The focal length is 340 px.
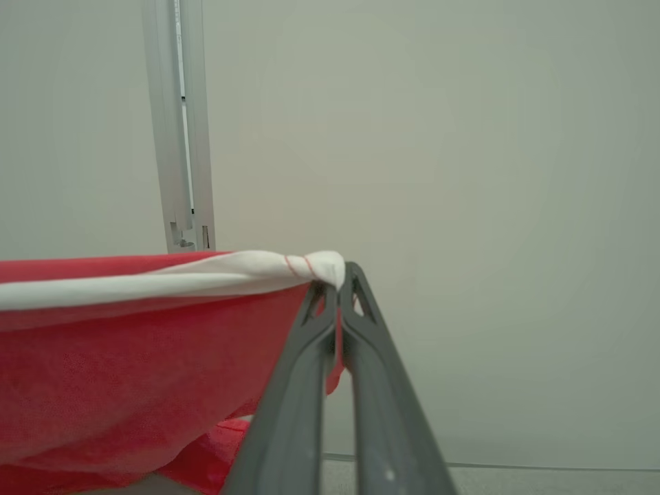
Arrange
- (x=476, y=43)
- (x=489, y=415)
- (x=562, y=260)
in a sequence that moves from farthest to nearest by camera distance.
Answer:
(x=489, y=415), (x=562, y=260), (x=476, y=43)

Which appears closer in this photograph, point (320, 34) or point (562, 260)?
point (320, 34)

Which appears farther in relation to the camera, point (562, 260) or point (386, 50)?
point (562, 260)

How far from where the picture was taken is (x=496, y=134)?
0.467 m

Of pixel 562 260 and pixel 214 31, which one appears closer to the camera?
pixel 214 31

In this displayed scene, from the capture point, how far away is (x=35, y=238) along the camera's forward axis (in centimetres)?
52.6

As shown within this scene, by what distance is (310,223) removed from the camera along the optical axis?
0.503 metres

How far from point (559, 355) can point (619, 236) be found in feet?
0.670

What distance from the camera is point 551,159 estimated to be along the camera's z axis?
0.472 metres

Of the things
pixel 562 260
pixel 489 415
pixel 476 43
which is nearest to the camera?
pixel 476 43

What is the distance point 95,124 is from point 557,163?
664mm

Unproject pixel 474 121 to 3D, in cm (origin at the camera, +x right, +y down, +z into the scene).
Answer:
(19.7, -17.3, 46.4)

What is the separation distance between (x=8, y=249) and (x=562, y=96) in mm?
869

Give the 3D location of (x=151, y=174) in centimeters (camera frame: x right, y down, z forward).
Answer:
(-26.4, -10.8, 49.7)

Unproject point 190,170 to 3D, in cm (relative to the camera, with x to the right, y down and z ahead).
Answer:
(-20.4, -11.3, 49.4)

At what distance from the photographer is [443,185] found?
48.6cm

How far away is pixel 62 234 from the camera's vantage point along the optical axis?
52.2cm

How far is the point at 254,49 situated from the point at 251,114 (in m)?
0.084

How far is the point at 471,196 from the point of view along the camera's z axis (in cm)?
48.8

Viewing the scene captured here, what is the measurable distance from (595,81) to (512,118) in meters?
0.119

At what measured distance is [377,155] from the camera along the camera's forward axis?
0.479m

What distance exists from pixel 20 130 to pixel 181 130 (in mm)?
252

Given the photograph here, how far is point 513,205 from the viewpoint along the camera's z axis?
1.603 feet
